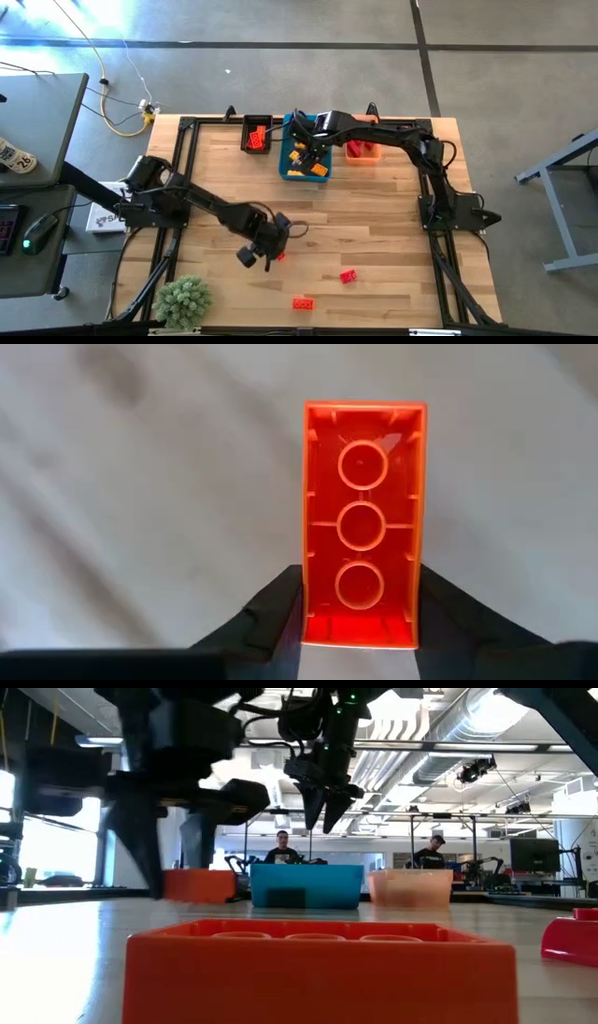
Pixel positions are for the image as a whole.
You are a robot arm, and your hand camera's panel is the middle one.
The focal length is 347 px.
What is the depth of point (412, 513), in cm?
9.0
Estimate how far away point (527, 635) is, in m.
0.065
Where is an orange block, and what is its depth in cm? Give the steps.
Location: (362, 526)
Opposite edges: (362, 646), (364, 403)
Size in pixels = √((364 - 362)² + (646 - 403)²) = 243 px
Physical size ≈ 6.1 cm
Depth = focal length × physical size / size in pixels = 347 × 6.1 / 243 = 8.7 cm
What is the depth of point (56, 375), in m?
0.141
